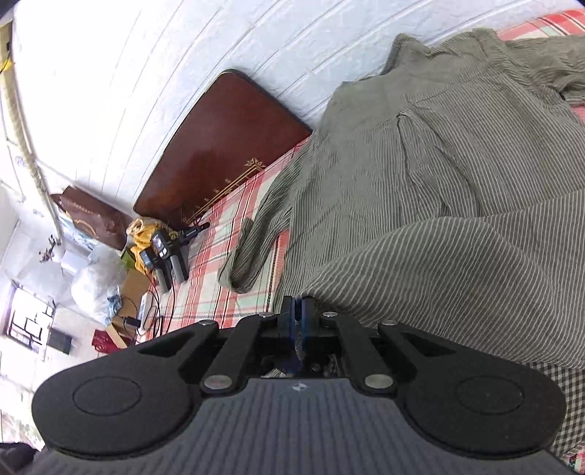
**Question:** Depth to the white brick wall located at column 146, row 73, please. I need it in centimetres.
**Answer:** 48.3 centimetres.

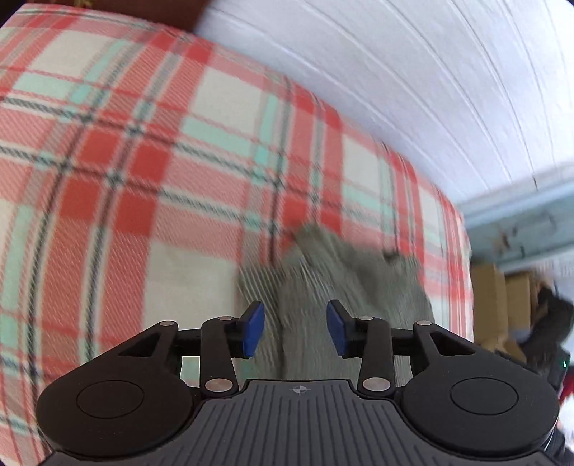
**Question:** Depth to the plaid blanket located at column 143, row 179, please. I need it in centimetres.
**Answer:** 19.3 centimetres.

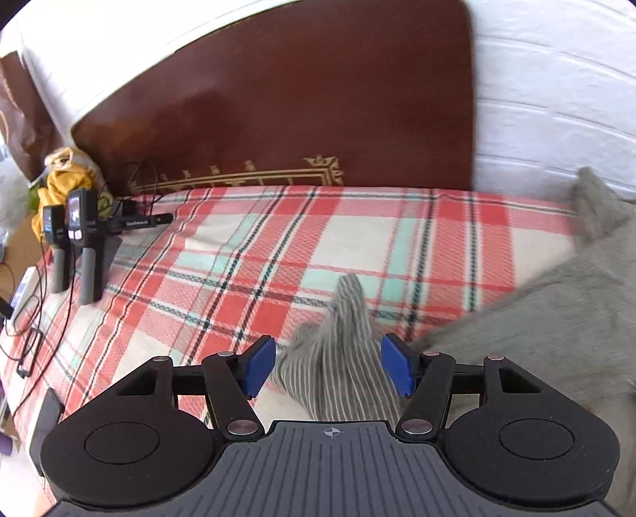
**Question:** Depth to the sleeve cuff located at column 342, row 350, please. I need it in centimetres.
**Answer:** 22.8 centimetres.

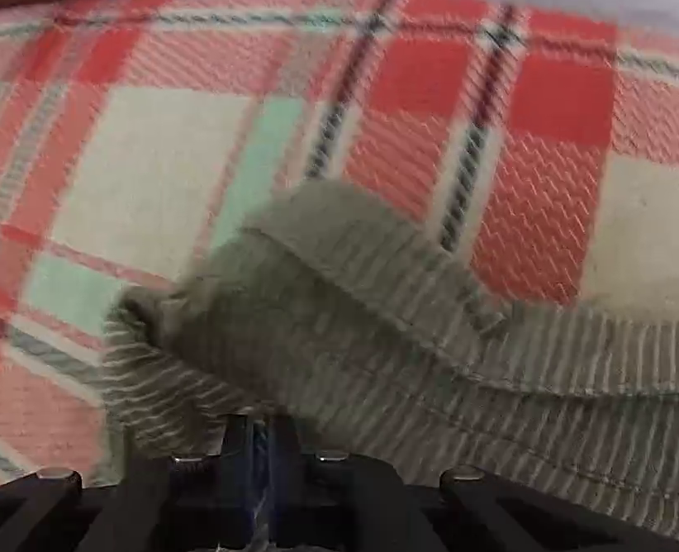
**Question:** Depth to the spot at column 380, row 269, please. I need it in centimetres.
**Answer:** 15.1 centimetres.

